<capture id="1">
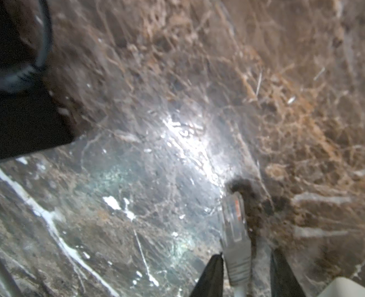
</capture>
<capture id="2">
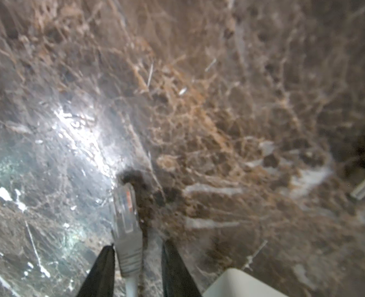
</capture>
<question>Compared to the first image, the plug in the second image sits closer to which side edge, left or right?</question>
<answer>Left</answer>
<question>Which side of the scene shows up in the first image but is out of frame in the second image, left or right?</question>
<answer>Left</answer>
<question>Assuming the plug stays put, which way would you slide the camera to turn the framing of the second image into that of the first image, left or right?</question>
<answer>Left</answer>
